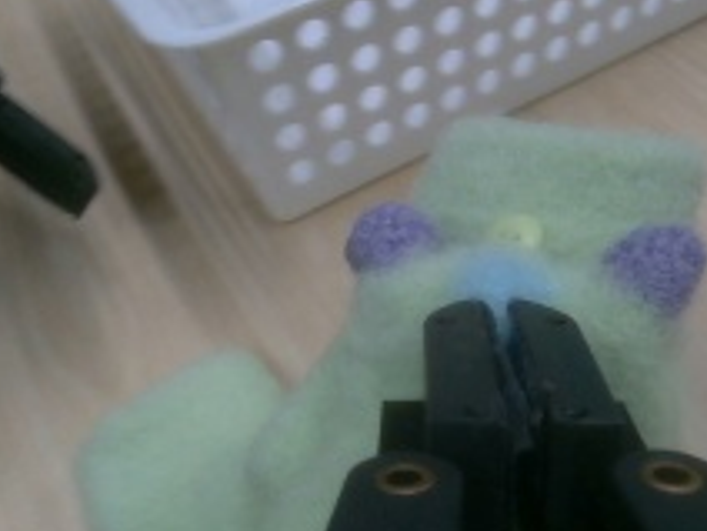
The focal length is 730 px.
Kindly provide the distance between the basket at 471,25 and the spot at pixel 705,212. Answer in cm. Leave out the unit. 9.9
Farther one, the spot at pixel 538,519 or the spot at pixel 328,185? spot at pixel 328,185
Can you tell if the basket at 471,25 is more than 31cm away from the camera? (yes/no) No
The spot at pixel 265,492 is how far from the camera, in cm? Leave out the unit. 17.6
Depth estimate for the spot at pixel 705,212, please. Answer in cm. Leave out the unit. 23.3
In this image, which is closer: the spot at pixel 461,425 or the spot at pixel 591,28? spot at pixel 461,425
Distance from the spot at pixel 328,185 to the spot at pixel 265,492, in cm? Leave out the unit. 11.5
